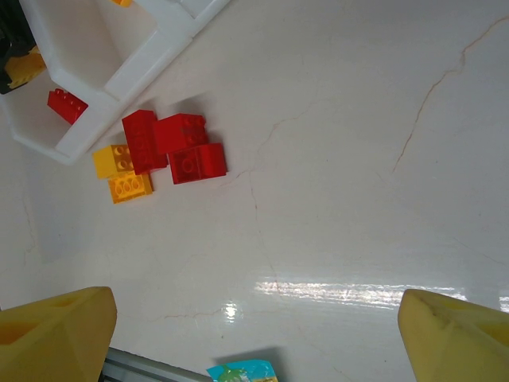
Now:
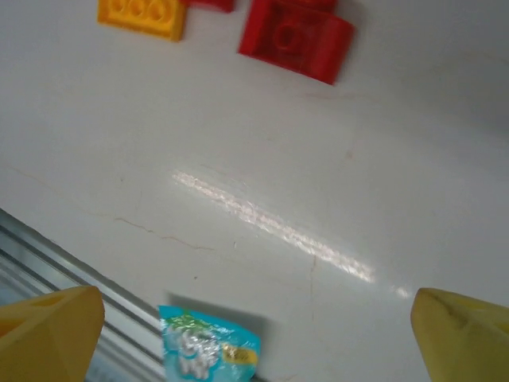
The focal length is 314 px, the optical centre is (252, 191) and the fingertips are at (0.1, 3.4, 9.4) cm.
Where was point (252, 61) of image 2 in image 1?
[182, 184]
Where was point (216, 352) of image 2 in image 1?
out of view
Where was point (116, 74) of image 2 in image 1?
[132, 226]
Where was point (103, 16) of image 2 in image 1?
[115, 199]
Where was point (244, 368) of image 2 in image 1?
out of view
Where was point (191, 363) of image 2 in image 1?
out of view
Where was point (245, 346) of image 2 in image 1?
[268, 375]
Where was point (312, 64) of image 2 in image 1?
[204, 171]
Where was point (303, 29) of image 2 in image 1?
[193, 158]
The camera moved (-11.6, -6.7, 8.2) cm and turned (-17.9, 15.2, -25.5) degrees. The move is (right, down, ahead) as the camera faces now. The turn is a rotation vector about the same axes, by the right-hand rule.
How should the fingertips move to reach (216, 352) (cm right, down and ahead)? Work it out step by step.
Same point in image 1: out of view, so can't triangulate
Depth ≈ 24.5 cm
Right of the camera ≈ -2.9 cm
Down from the camera ≈ 12.7 cm
Offset = (right, down, depth) − fingertips = (-2.9, 12.7, 24.5) − (0.1, 3.4, 9.4) = (-3.0, 9.3, 15.1) cm
Between the fingers? no
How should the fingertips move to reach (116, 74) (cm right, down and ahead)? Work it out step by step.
Same point in image 1: (132, 226)
Lens distortion: small
Without the rotation = (132, 226) rotated by (17.9, -15.2, 25.5) degrees = (36, 39)
Parallax in x = 36 − 116 = -80 px
Pixels from centre = 36 − 252 = -216 px
Depth = (focal length × move right − pixels from centre × move ahead) / parallax = (314 × (-11.6) − (-216) × 8.2) / (-80) = (-3642.4 − (-1771.2)) / (-80) = -1871.2 / (-80) = 23.4 cm
Right of the camera ≈ -10.3 cm
Down from the camera ≈ -8.8 cm
Offset = (right, down, depth) − fingertips = (-10.3, -8.8, 23.4) − (0.1, 3.4, 9.4) = (-10.4, -12.2, 14.0) cm
Between the fingers? no
